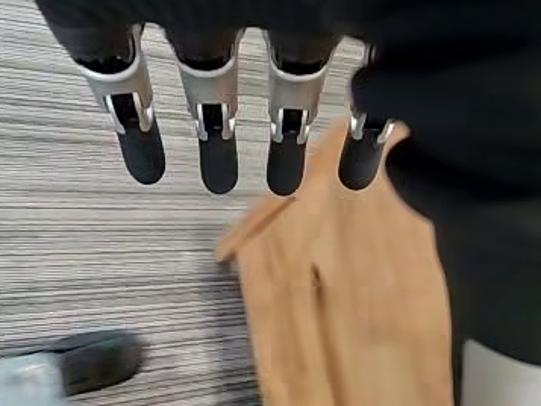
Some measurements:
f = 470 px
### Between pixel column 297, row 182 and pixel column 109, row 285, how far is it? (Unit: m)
0.465 m or so.

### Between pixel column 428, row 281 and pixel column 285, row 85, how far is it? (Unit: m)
0.221 m or so.

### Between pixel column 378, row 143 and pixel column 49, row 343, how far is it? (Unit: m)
0.513 m or so.

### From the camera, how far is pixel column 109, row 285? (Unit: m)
Maybe 0.585 m.

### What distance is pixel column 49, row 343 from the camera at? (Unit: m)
The depth is 0.535 m.

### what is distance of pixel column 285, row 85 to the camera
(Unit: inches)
That's 5.7 in.

